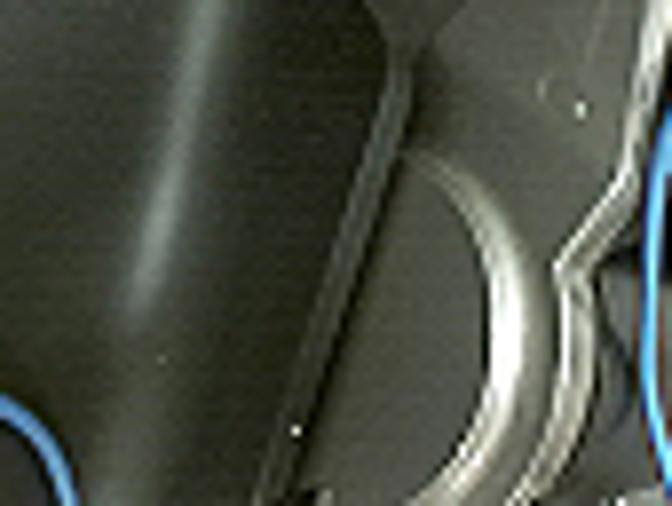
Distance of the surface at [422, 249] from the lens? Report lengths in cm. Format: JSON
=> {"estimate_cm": 18.2}
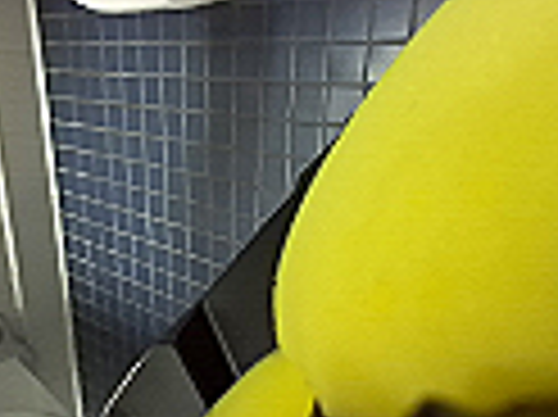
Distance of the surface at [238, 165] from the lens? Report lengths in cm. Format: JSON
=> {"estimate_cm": 63.7}
